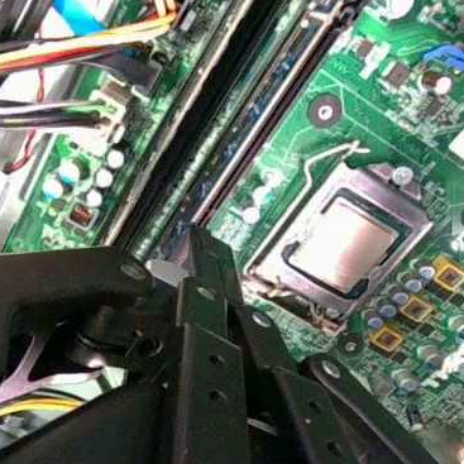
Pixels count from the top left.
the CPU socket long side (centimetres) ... 7
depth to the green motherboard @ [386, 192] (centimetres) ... 19
